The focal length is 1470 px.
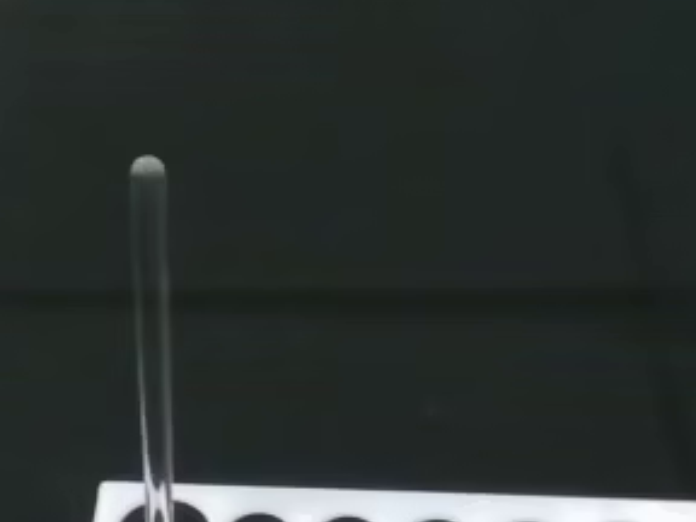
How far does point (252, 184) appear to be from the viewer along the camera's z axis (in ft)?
2.470

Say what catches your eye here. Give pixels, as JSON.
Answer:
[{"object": "clear glass rod", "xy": [153, 363]}]

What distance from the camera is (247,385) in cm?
64.1

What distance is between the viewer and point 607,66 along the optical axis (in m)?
0.845

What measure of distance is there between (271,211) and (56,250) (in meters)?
0.109

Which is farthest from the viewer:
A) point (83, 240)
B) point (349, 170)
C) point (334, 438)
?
point (349, 170)

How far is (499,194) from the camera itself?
2.470 ft

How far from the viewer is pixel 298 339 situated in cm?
66.6

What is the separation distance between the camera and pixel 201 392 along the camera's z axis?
2.092 ft

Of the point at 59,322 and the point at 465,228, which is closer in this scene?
the point at 59,322

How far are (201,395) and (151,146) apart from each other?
0.622 ft

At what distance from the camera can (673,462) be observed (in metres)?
0.616

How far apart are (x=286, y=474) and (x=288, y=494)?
125 mm

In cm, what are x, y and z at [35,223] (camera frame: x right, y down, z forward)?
(-15.5, -1.9, 72.4)

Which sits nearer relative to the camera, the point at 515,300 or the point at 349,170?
the point at 515,300

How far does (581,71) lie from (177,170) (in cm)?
23.4

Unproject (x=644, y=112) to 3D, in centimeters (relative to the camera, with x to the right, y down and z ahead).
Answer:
(15.4, -7.7, 81.0)

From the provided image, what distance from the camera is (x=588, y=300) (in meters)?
0.692
